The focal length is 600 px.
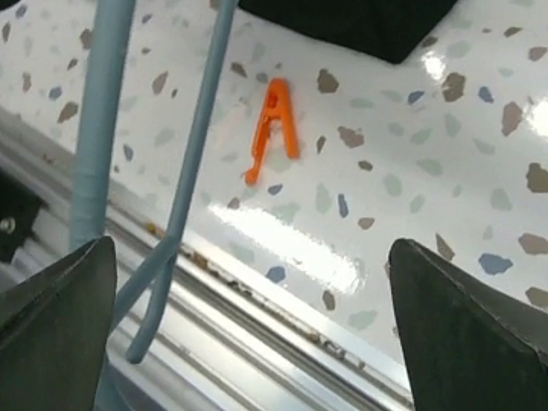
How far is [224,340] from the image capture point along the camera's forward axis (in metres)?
0.443

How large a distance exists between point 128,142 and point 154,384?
0.195 meters

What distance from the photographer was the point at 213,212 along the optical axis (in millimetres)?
454

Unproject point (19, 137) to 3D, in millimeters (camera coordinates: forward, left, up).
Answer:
(553, 240, 64)

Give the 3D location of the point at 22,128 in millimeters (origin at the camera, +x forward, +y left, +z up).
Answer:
(551, 237, 72)

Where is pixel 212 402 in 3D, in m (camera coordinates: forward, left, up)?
(0.442, 0.045, -0.143)

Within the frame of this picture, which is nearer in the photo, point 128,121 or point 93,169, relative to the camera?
point 93,169

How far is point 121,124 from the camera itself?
0.499 meters

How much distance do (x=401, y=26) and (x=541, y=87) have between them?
0.306 feet

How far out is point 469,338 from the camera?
0.308ft

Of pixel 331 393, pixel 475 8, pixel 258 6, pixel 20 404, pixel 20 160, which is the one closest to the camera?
pixel 20 404

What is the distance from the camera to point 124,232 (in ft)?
1.613

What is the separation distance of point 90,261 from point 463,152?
0.301m

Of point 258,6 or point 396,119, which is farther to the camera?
point 258,6

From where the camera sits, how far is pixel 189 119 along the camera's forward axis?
46.9 cm

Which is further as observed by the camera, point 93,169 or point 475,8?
point 475,8

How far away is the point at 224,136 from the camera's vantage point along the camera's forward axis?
1.491 feet

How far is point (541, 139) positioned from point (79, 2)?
402mm

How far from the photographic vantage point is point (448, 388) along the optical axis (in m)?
0.105

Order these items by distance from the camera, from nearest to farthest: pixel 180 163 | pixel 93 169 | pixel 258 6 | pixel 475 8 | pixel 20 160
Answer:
pixel 93 169 → pixel 475 8 → pixel 258 6 → pixel 180 163 → pixel 20 160

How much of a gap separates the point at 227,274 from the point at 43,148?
22.3 cm

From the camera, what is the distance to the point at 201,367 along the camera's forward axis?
449mm

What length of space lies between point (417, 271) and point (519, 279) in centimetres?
26.6
